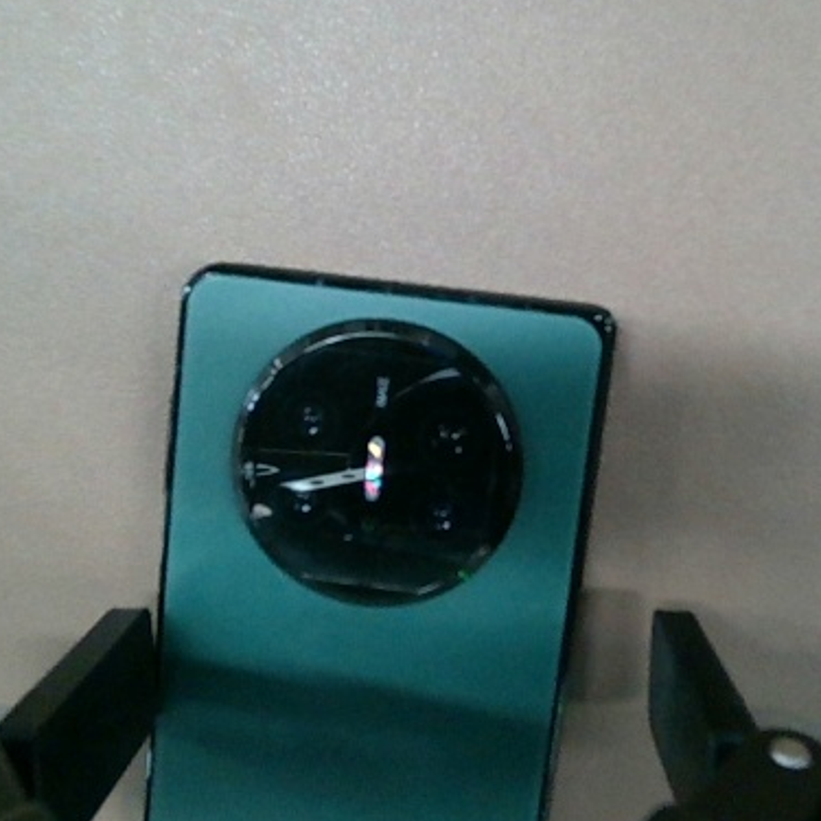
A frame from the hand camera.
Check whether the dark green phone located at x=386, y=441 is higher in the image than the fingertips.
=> yes
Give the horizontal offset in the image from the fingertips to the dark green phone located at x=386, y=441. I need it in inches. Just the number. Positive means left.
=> 0.1
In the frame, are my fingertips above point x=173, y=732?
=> yes
